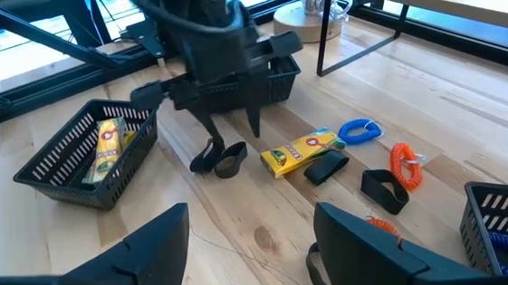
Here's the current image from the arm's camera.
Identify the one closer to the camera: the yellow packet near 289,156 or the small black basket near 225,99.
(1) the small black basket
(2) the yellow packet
2
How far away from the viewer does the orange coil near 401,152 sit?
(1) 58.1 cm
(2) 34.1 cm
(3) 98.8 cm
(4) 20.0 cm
2
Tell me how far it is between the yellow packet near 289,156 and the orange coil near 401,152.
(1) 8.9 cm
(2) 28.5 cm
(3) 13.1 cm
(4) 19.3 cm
3
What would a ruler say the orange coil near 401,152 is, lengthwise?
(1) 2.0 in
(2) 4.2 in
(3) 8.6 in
1
